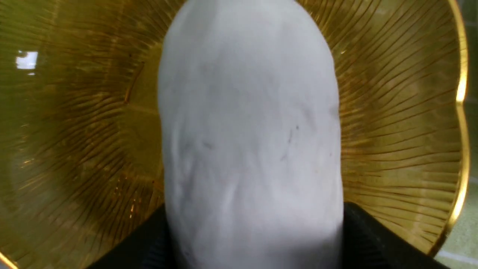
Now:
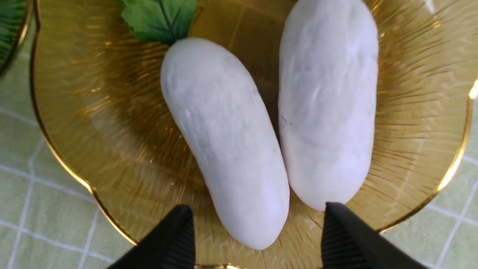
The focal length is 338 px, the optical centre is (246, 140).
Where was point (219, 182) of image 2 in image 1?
hidden
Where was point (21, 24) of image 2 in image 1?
out of view
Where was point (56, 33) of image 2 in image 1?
out of view
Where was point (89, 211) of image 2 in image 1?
out of view
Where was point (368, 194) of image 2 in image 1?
hidden
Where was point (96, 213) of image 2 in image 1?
out of view
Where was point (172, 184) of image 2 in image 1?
hidden
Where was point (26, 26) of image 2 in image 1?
out of view
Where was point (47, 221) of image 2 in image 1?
out of view
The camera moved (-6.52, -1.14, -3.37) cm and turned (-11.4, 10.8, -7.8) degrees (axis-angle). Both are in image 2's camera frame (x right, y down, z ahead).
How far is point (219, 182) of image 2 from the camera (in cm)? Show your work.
In image 1: hidden, so can't triangulate
Depth ~ 17.7 cm
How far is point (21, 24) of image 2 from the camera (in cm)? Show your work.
In image 1: out of view, so can't triangulate
Depth ~ 18.7 cm
